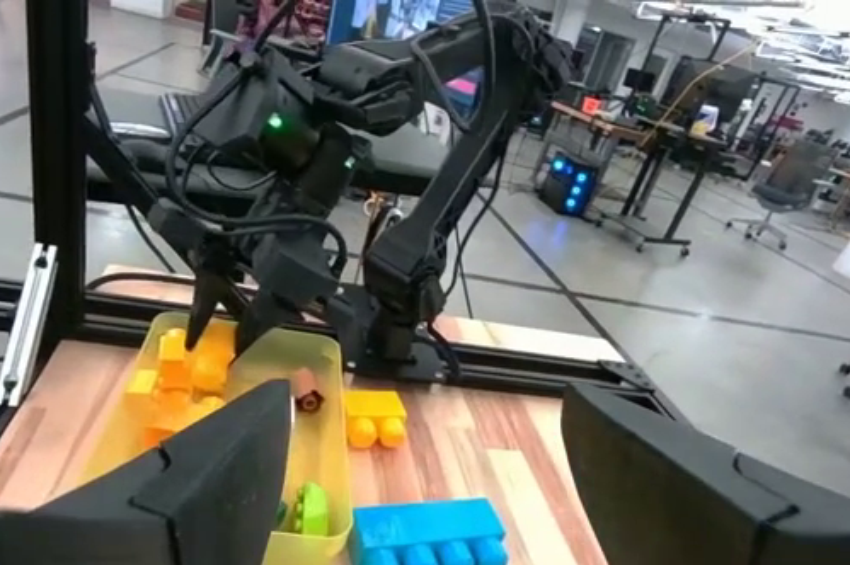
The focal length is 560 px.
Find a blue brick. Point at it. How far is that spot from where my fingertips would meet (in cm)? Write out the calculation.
Where the fingertips would meet: pixel (430, 403), depth ≈ 10.9 cm
Blue brick: pixel (419, 542), depth ≈ 43.1 cm
Forward = object depth - fingertip depth = 43.1 - 10.9 = 32.2 cm
Right of the fingertips ≈ 2.3 cm
Down from the fingertips ≈ 16.4 cm
Straight-line distance = √(forward² + right² + down²) = √(32.2² + 2.3² + 16.4²) = 36.2 cm
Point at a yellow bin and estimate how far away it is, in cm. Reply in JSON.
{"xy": [287, 351], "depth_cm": 59.5}
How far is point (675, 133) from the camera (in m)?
4.356
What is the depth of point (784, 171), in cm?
511.4
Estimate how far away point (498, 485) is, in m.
0.555
